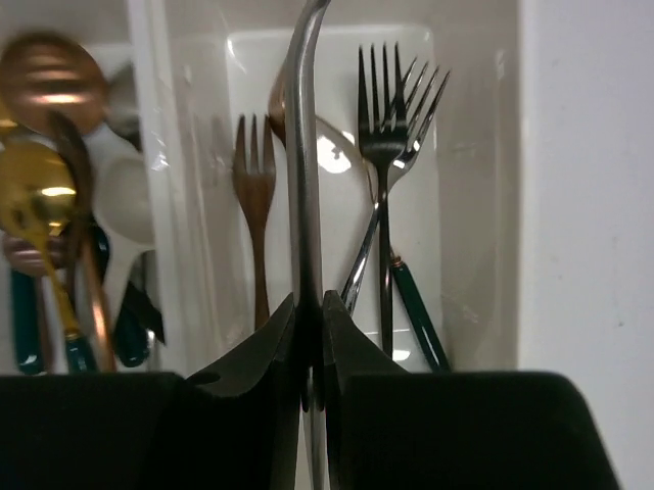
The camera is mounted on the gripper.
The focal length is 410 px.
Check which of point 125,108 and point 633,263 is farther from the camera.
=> point 633,263
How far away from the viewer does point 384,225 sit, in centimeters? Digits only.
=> 24.6
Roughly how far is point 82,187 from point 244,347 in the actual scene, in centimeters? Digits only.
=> 16.3
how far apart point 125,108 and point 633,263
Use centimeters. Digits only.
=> 33.3
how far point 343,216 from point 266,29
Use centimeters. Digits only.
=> 11.6
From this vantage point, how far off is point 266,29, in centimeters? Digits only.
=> 22.5
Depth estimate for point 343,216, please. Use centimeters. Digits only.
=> 25.2
